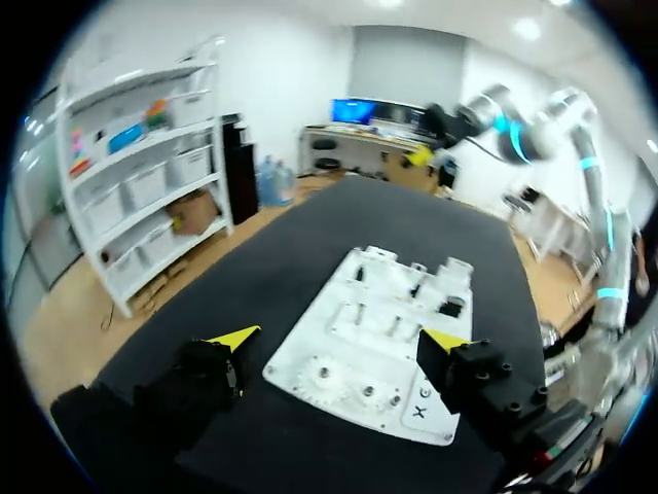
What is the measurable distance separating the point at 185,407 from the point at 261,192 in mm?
2190

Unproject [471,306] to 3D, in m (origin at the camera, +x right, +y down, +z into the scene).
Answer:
(0.242, 0.100, 0.335)

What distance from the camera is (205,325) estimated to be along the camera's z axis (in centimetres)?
26.7

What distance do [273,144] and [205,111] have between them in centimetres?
121.1

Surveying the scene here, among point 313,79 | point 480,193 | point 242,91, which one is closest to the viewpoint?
point 242,91

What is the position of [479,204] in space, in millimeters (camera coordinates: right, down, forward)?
(2020, -680, 2592)

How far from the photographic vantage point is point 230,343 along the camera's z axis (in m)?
0.08

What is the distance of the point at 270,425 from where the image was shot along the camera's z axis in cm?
17.3

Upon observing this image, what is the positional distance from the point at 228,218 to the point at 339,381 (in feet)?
5.55

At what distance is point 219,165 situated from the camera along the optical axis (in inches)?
51.73

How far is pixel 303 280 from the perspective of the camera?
1.207 ft

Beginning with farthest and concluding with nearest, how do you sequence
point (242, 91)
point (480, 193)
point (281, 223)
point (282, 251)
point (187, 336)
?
point (480, 193)
point (242, 91)
point (281, 223)
point (282, 251)
point (187, 336)

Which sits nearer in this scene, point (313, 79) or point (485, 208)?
point (313, 79)

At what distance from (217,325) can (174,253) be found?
133.6 cm

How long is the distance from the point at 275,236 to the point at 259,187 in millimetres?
1751

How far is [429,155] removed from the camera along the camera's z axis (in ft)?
1.19

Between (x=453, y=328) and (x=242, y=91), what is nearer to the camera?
(x=453, y=328)

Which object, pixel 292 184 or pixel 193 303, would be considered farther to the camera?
pixel 292 184

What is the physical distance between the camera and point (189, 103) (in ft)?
2.85

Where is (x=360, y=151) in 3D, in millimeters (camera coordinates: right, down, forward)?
(292, -1369, 2745)

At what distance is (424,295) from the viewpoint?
0.35m

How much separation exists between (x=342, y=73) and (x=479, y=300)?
3.50 metres

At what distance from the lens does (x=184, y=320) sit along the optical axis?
10.43 inches
